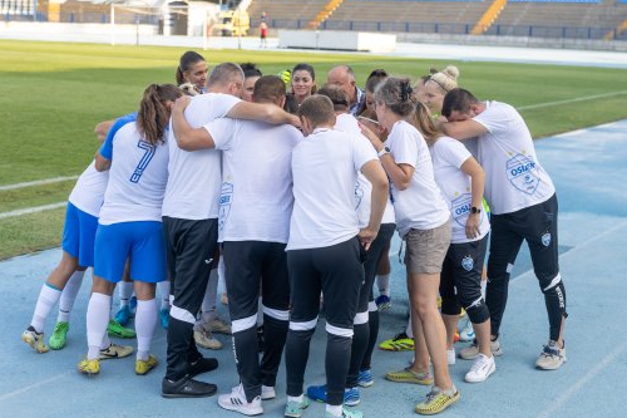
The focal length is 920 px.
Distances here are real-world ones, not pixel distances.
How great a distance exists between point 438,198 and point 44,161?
9359mm

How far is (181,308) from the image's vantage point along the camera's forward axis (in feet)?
18.6

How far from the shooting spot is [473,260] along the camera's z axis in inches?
236

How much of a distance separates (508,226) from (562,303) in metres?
0.69

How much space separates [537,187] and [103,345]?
3168mm

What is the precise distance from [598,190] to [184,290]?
9031 millimetres

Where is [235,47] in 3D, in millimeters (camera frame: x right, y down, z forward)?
(-4887, -10083, 57381)

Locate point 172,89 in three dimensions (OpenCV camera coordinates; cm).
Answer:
(-90, -76, 588)

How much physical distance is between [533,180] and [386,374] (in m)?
1.66

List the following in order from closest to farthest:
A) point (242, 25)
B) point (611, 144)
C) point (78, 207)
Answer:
point (78, 207), point (611, 144), point (242, 25)

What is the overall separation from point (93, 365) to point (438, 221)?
2386 mm

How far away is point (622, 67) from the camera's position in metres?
44.9

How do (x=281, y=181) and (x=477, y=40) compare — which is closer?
(x=281, y=181)

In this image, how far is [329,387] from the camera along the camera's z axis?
526 centimetres

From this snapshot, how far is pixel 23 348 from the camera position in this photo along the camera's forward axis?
6.40 m

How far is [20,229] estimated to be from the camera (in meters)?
9.72

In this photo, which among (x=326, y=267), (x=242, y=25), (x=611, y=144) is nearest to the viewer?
(x=326, y=267)

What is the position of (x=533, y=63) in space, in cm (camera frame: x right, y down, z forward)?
(1087, -718, 4550)

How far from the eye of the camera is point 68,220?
21.3 feet

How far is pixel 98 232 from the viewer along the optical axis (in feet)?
19.6

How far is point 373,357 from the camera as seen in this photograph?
258 inches

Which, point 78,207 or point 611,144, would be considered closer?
point 78,207

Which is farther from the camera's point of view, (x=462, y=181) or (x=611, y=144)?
(x=611, y=144)
